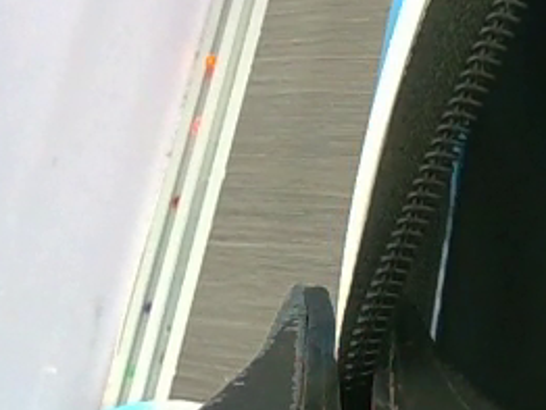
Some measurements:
Q1. What distance is point 105,200 from the camera at, in m?
A1. about 0.536 meters

Q2. what depth is point 359,144 at
(in m)
A2. about 0.469 meters

Q3. Checking: how far is point 188,205 from my camera right now, in m?
A3. about 0.522 meters

Q4. What's the camera's distance to point 155,311, in m?
A4. about 0.504 meters

Q5. How far away does point 151,136 sit from the point where this was shot, in m?
A5. about 0.570 meters

